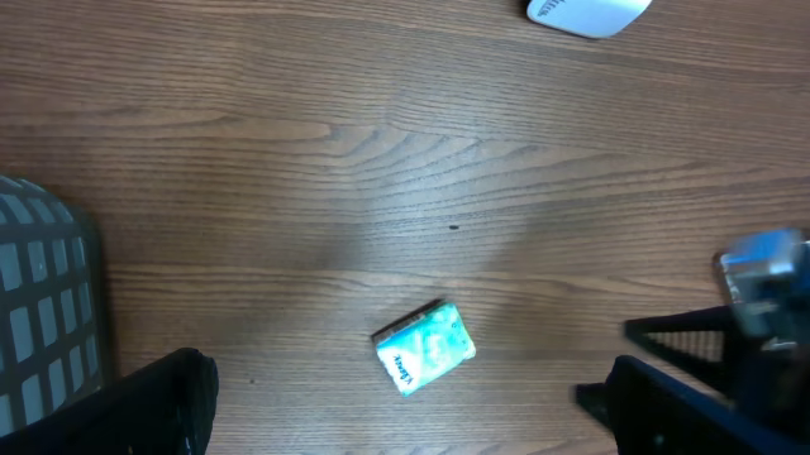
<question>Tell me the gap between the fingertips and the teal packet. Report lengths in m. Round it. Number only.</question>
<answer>0.25</answer>
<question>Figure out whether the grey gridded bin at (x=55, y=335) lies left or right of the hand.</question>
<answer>left</answer>
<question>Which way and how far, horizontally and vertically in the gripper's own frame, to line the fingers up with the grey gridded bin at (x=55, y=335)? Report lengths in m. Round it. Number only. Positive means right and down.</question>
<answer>-0.20, 0.09</answer>
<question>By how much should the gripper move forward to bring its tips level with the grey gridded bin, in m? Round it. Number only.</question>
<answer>0.11</answer>
